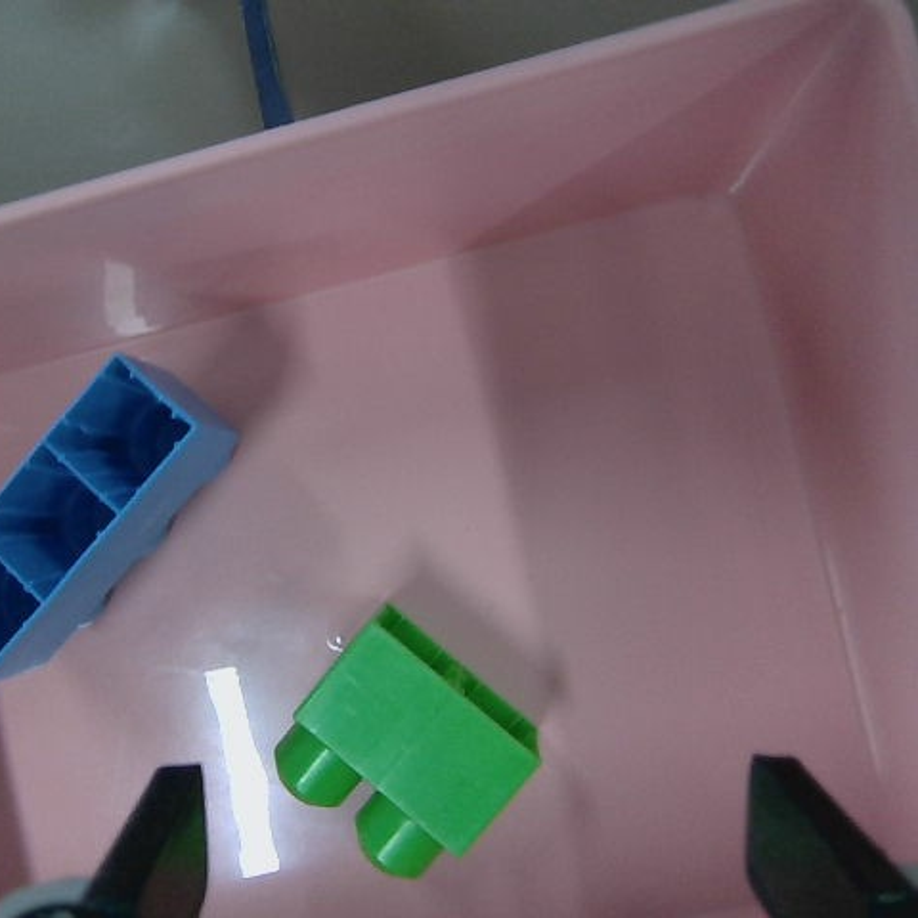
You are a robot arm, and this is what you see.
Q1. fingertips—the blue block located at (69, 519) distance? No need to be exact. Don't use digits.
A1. Seventeen centimetres

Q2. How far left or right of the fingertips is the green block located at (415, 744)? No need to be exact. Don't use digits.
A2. Left one centimetre

